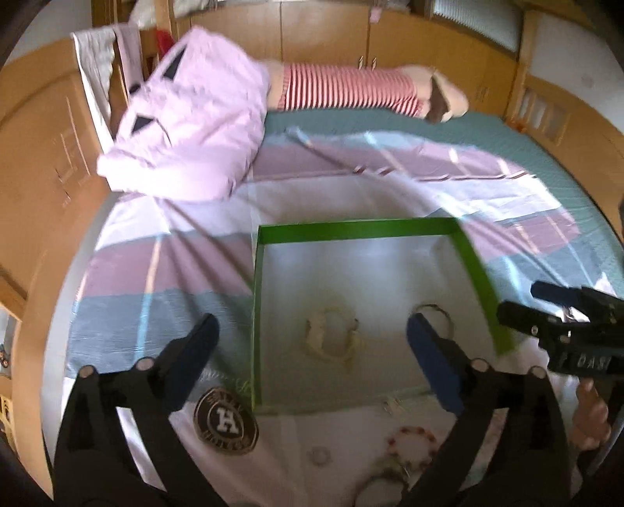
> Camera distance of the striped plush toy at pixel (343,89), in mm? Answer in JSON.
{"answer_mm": 727}
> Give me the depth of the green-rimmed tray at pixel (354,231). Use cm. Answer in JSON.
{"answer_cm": 30.4}
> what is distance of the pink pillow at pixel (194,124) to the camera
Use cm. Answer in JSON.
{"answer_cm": 39.9}
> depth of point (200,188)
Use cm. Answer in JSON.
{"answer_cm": 38.7}
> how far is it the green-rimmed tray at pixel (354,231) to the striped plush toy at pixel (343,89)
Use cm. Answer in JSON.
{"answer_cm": 69.6}
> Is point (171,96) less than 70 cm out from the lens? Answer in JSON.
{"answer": true}
